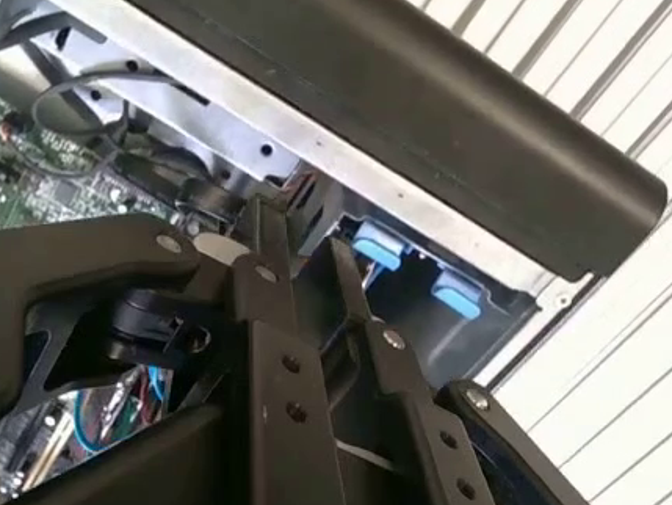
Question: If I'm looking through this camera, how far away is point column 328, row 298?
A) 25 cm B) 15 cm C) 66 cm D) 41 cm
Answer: B

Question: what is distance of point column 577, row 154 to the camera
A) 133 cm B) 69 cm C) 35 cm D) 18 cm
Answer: D

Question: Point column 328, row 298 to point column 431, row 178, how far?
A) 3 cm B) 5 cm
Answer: B

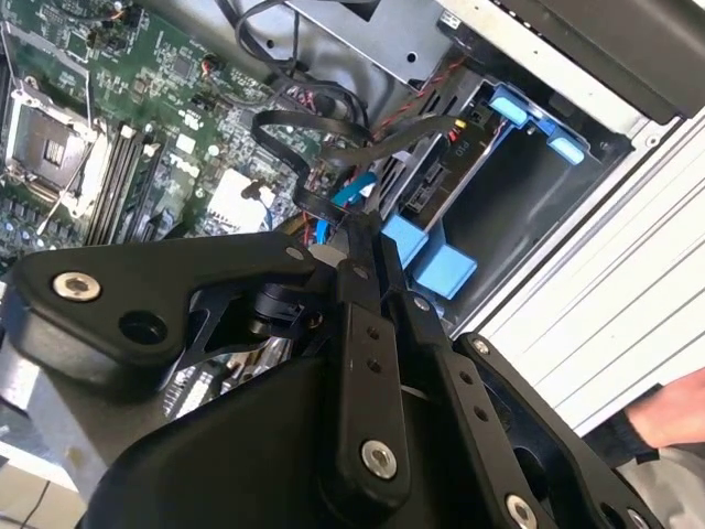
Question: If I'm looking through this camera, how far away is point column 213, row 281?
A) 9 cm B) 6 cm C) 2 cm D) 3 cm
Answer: A

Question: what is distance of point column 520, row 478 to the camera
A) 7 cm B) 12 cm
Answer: A

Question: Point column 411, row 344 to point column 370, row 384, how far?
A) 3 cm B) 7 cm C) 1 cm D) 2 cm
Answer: A

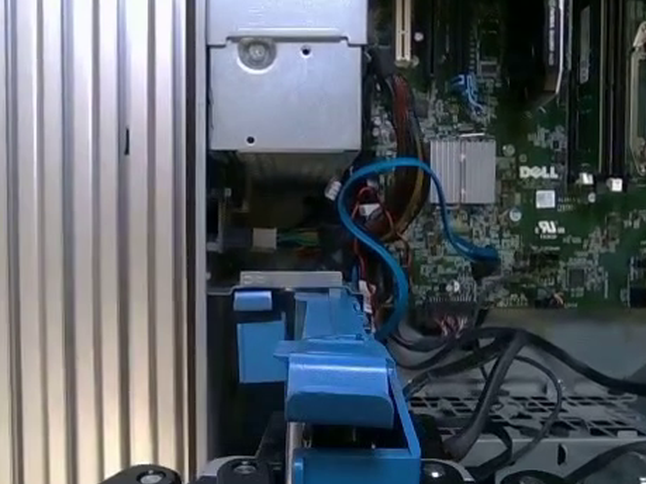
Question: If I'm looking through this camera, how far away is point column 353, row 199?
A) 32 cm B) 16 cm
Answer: A

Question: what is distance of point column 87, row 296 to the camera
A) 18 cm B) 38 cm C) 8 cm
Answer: B

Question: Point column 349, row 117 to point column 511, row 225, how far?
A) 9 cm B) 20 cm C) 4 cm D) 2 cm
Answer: B

